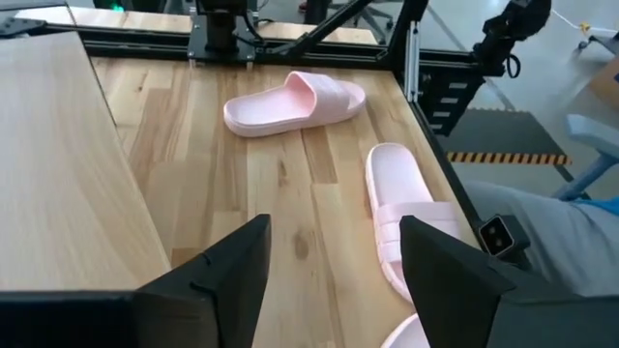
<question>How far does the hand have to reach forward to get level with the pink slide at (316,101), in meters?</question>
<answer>~0.410 meters</answer>
